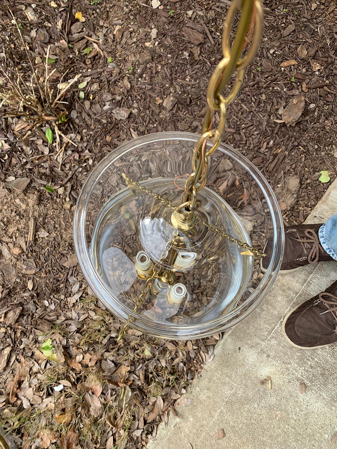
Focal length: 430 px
Please tell me whether the clear glass dome or the point at (137, 359) is farther from the camera.
Answer: the point at (137, 359)
please estimate depth for the point at (160, 317)
Answer: approximately 609 mm
How far from the camera would you say the point at (298, 249) is?
Answer: approximately 855 mm
Please compute the straight-line distance between the clear glass dome @ (190, 254) and the point at (298, 249).
Answer: approximately 362 mm
please estimate depth for the point at (46, 371)
Answer: approximately 811 mm
